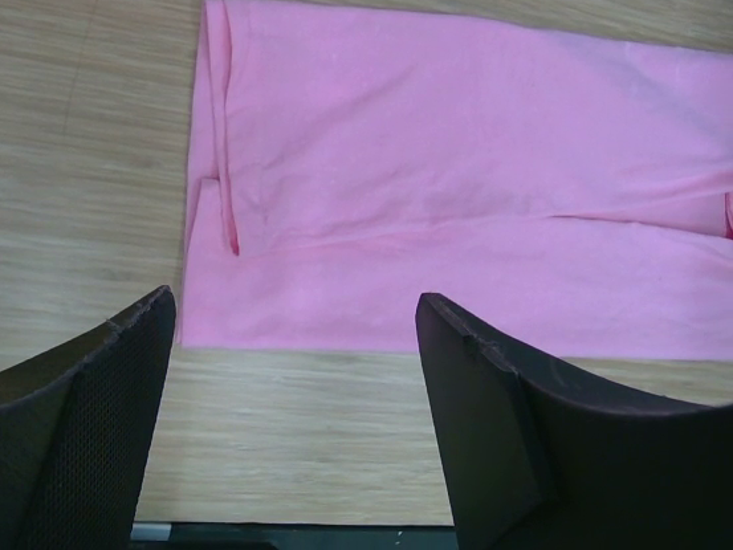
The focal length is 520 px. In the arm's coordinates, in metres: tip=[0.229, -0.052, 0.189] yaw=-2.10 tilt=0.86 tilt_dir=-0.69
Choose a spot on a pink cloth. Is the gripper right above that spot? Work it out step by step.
Pink cloth: at (385, 158)
Spot straight below the gripper: (250, 255)
Offset right in the image ≈ 0.087 m
Offset up in the image ≈ 0.061 m
Image right, in the arm's axes = (cos(yaw), sin(yaw)) = (cos(-2.10), sin(-2.10)) = (-0.505, -0.863)
Image up, in the arm's axes = (-sin(yaw), cos(yaw)) = (0.863, -0.505)
Move = offset right × image right + offset up × image up = 0.087 × (-0.505, -0.863) + 0.061 × (0.863, -0.505) = (0.009, -0.106) m
Target = tip + move = (0.229, -0.052) + (0.009, -0.106) = (0.238, -0.158) m
Length of the move = √(0.009² + (-0.106)²) = 0.106 m
Lined up (within 0.02 m)? 0.106 ≥ 0.02, so no
